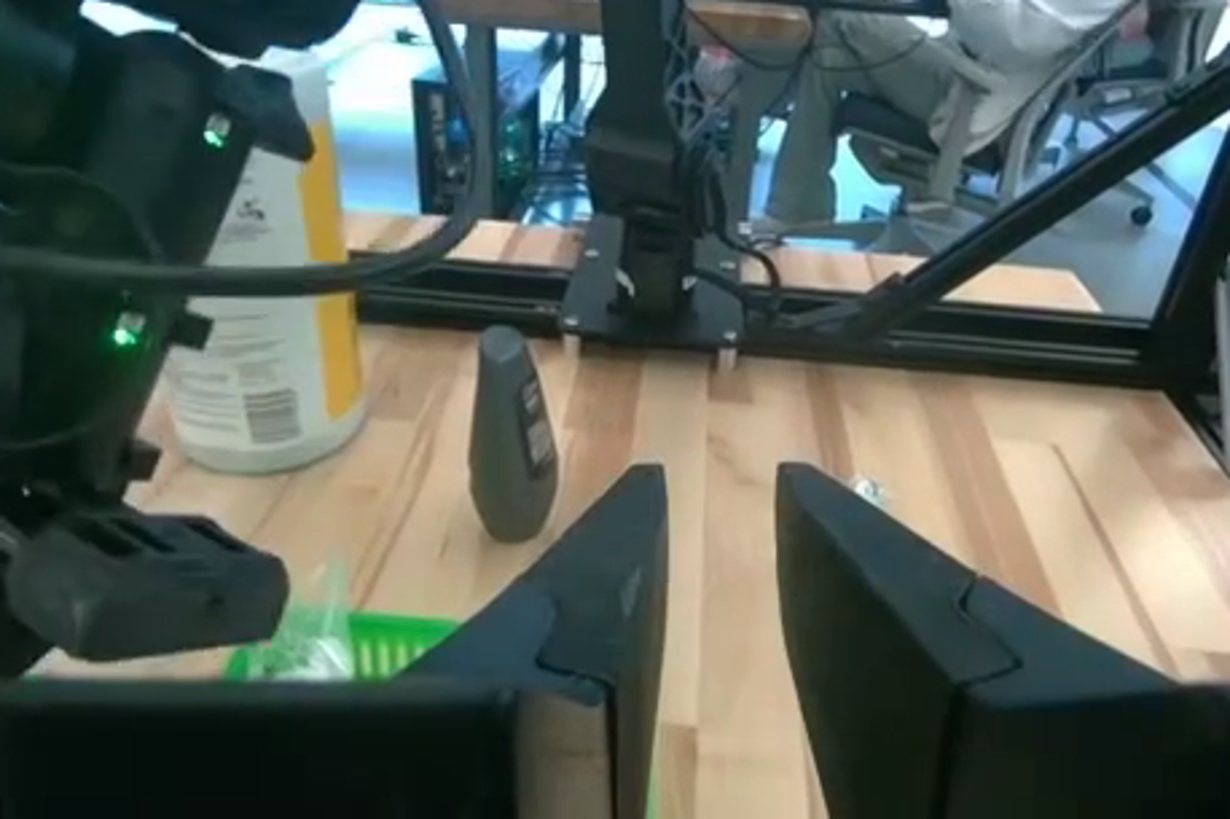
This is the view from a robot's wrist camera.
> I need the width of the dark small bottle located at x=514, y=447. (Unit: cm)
3.8 cm
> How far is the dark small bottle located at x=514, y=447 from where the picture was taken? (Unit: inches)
16.2 in
